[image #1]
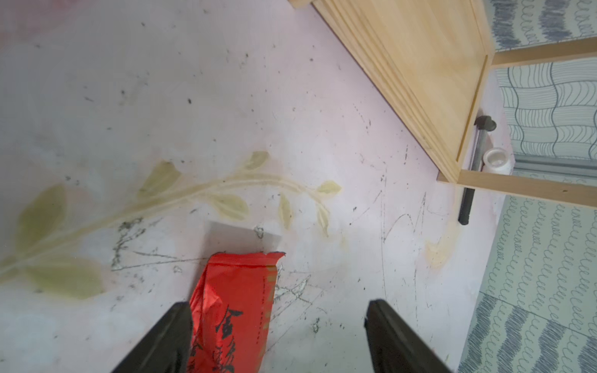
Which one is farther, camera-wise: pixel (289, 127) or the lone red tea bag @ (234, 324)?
pixel (289, 127)
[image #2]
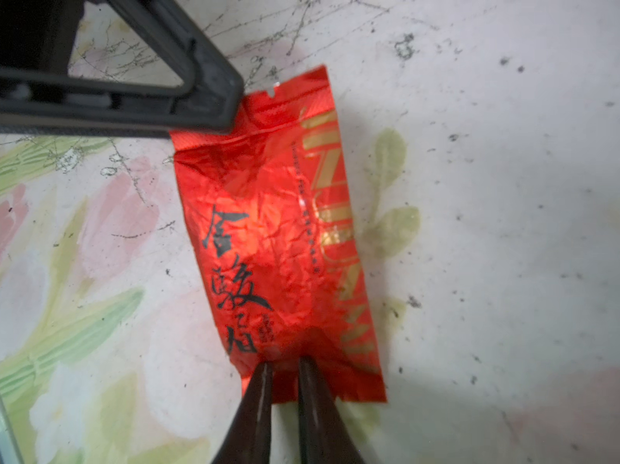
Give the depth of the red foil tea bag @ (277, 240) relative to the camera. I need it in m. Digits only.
0.076
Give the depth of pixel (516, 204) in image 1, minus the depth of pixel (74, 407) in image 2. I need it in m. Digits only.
0.601
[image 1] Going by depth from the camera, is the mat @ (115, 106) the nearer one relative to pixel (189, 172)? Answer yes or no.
Yes
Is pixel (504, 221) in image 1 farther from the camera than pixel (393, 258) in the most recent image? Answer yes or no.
Yes
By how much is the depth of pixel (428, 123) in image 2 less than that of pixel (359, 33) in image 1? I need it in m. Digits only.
0.056
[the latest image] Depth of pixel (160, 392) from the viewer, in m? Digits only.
0.113
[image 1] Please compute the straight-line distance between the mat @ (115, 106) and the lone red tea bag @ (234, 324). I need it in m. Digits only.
0.118
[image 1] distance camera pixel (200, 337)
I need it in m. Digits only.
0.139
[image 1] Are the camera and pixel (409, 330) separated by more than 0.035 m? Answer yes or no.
Yes
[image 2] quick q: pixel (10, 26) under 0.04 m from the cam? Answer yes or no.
No
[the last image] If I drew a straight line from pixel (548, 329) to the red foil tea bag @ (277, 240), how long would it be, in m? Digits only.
0.086
